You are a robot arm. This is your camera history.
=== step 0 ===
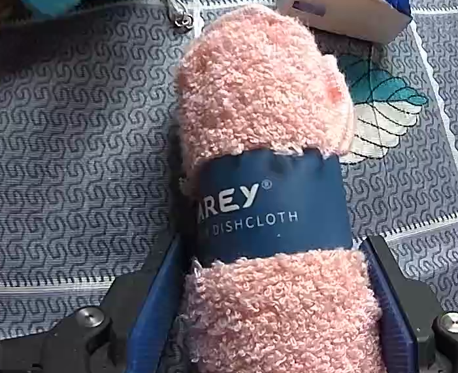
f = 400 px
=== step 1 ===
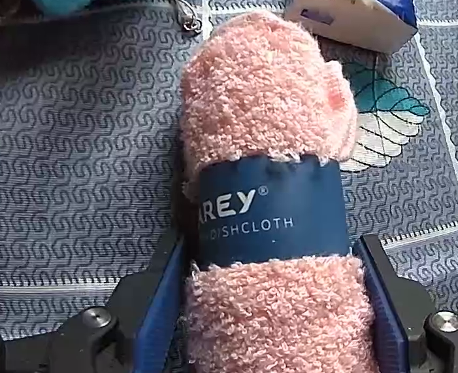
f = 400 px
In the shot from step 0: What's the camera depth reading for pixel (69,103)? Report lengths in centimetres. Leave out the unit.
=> 13.4
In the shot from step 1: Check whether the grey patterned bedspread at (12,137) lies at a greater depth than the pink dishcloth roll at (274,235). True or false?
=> True.
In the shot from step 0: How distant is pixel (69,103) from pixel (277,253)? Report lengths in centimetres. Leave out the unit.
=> 9.1
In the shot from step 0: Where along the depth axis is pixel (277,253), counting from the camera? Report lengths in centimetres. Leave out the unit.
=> 9.5
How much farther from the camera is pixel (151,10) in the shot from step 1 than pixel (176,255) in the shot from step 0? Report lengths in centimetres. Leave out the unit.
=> 3.8
